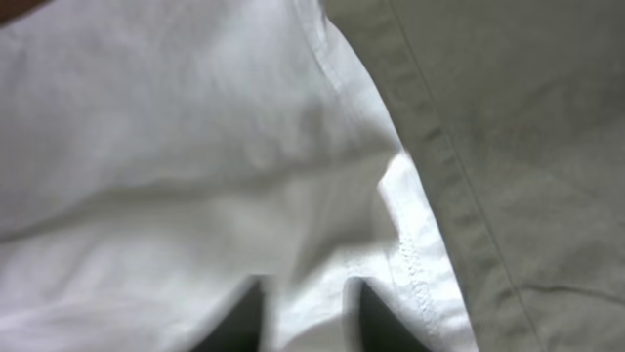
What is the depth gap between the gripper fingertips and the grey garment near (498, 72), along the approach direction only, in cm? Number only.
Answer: 7.8
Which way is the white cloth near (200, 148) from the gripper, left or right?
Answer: left
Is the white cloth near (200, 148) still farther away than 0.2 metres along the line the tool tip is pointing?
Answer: No
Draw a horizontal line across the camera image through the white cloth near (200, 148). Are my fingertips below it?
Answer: Yes
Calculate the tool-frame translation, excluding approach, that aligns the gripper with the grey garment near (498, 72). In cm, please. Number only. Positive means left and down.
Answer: -8.5, -5.4
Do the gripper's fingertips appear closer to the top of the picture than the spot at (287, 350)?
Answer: Yes
